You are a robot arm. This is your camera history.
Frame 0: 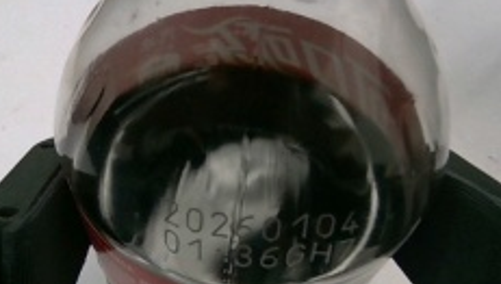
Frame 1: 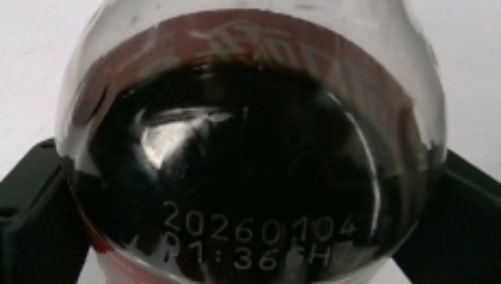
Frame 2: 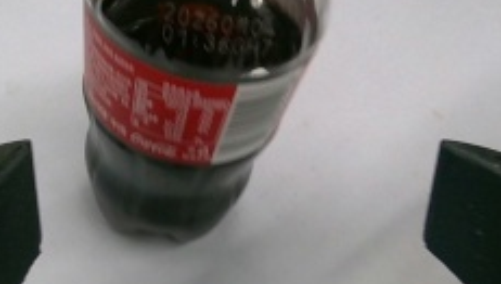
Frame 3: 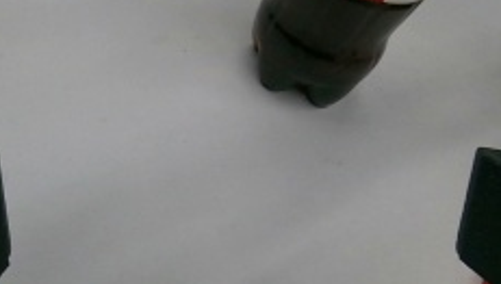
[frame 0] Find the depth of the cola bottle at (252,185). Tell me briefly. It's 6.7cm away.
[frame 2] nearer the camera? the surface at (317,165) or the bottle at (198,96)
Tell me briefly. The bottle at (198,96) is closest.
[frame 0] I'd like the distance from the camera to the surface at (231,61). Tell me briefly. Its depth is about 6.6cm.
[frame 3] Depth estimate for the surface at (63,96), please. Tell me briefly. Somewhere near 19.7cm.
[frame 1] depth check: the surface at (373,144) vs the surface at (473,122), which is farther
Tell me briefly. The surface at (473,122) sits farther back.
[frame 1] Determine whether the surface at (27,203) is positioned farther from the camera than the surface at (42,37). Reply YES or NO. NO
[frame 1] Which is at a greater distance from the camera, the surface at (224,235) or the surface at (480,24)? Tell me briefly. I'd go with the surface at (480,24).
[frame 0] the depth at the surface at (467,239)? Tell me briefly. Its depth is about 8.8cm.
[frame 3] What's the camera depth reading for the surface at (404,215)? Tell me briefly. About 21.4cm from the camera.
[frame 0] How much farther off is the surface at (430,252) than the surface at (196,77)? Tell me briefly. Looks like 3.1cm.
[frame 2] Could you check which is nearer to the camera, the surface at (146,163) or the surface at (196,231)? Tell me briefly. Should be the surface at (146,163).
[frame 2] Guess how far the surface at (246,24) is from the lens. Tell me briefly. Depth: 10.7cm.
